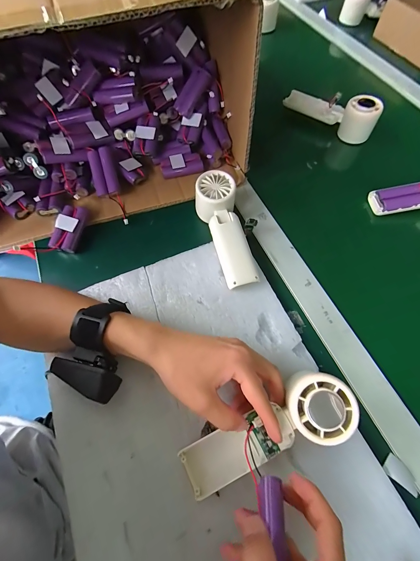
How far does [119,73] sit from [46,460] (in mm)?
558

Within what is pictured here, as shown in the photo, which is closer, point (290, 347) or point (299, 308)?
point (290, 347)

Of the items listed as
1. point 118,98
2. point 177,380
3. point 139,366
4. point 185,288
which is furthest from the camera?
point 118,98

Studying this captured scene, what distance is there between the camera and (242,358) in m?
0.23

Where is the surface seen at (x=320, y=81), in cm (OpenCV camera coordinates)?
(31.3, -56.2, 74.6)

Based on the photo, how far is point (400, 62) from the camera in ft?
1.97

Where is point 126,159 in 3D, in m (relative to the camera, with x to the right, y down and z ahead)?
(-0.130, -0.188, 0.408)

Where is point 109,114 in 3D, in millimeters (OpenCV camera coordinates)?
(-154, -254, 403)

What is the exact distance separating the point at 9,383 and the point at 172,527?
1.03 m

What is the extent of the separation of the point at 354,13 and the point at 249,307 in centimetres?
81.1

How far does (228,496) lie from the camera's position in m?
0.24

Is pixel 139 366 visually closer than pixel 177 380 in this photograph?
No

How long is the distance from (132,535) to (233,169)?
46.6cm

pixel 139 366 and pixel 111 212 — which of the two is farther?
pixel 111 212

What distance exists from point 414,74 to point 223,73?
0.49m

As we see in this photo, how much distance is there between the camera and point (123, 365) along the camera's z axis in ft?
0.97

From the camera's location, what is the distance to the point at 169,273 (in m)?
0.35

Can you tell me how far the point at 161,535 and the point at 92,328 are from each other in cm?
19.2

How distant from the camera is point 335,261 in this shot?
1.530 feet

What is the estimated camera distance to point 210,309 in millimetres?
327

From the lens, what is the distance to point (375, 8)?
24.99 inches

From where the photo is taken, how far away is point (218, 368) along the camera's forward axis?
229 millimetres

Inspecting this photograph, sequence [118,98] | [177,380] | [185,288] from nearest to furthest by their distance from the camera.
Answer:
[177,380], [185,288], [118,98]
